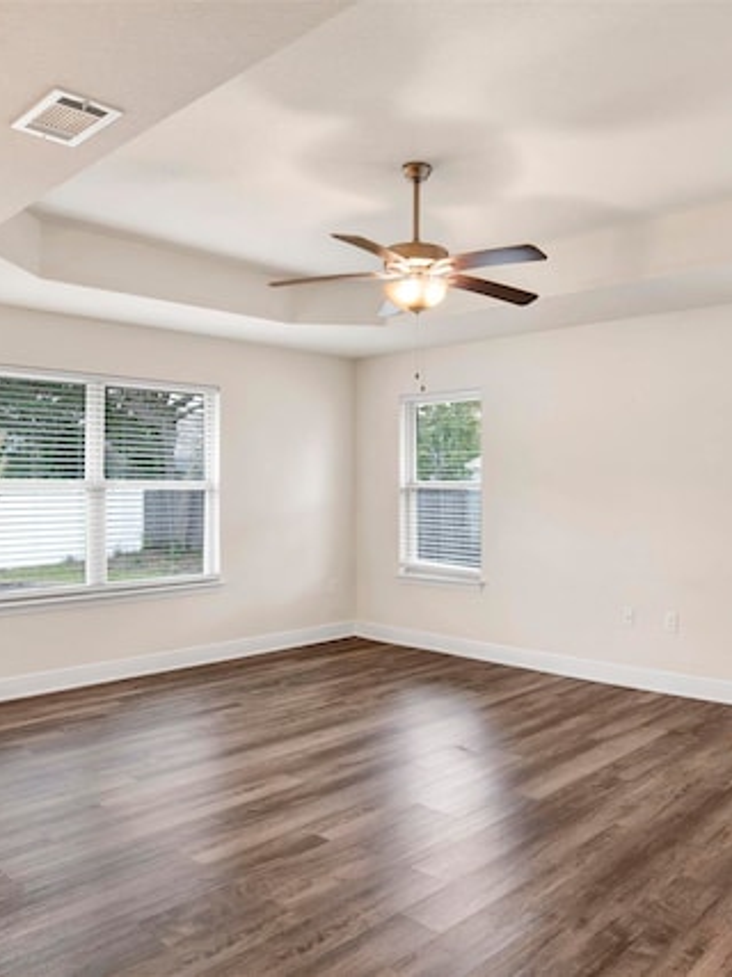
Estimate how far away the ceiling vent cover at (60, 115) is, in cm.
243.0
